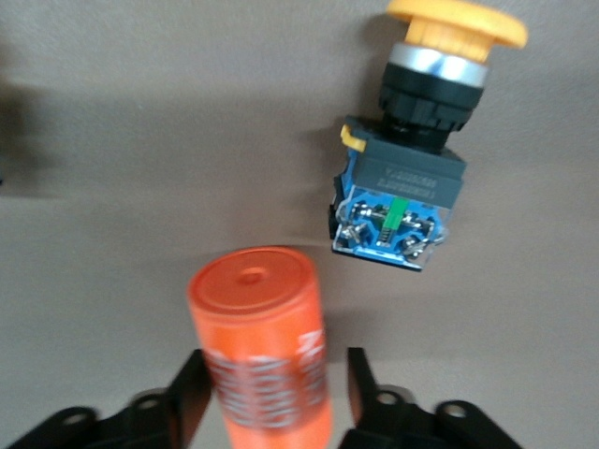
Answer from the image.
closest to lens, point (471, 261) or point (277, 311)	point (277, 311)
range the orange cylinder at (263, 347) to point (51, 238) (metres)	0.104
point (427, 358) to the orange cylinder at (263, 347) depth separation (metres)	0.065
